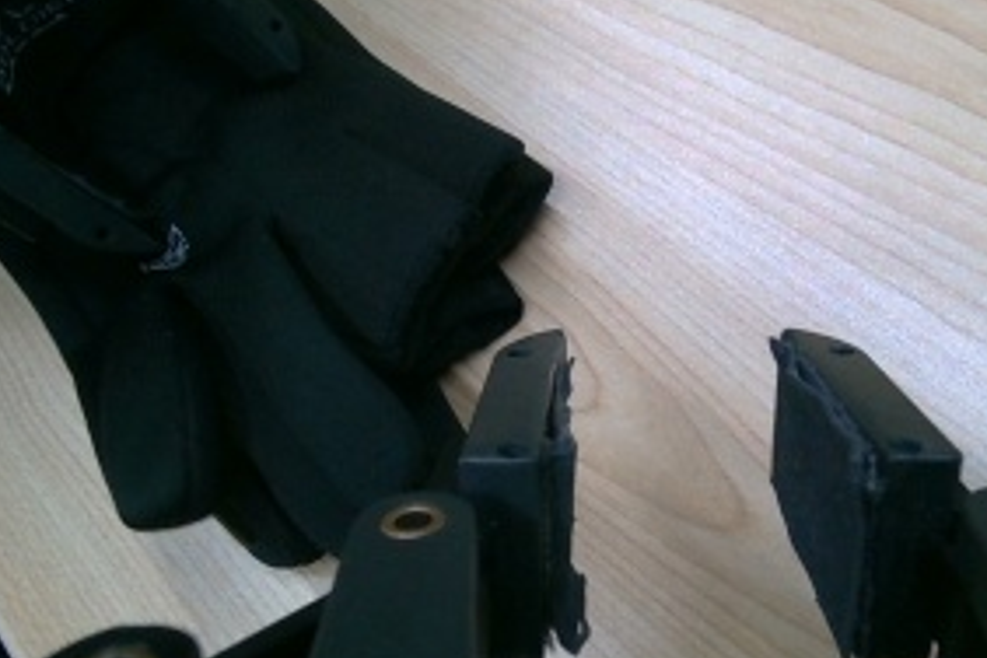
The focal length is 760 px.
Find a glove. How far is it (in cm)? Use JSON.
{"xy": [250, 215], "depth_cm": 16.8}
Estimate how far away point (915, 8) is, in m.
0.177
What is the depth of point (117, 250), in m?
0.164
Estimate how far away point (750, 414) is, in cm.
14.7
